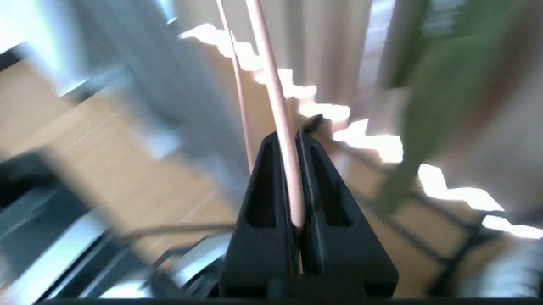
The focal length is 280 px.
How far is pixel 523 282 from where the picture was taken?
501mm

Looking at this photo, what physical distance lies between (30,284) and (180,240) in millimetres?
760

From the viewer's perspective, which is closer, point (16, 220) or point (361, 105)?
point (16, 220)

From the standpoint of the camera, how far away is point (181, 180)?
1248 millimetres

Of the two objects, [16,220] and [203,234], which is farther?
[203,234]

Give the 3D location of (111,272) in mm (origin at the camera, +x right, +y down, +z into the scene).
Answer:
(-222, 168, 386)

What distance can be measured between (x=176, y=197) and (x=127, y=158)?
360 millimetres

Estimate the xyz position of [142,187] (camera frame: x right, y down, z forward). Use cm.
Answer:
(-58.5, 15.9, 126.8)

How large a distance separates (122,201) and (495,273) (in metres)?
1.326

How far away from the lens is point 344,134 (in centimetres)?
123.2

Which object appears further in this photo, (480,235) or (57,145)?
(57,145)

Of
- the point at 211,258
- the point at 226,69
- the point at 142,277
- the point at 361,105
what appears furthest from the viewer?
the point at 226,69

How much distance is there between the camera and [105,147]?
55.46 inches

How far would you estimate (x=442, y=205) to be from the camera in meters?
1.025

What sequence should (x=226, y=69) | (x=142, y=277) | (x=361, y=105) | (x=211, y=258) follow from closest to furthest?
(x=142, y=277)
(x=211, y=258)
(x=361, y=105)
(x=226, y=69)

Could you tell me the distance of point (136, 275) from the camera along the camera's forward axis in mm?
380

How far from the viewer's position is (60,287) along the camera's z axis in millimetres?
381

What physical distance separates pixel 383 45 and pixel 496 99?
33.8 centimetres

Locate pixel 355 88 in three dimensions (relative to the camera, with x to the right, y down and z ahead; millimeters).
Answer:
(327, -246, 1056)

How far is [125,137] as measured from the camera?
4.645 feet

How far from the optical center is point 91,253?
400 millimetres

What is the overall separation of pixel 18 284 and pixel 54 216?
97 mm

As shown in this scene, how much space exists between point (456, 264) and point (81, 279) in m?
1.051
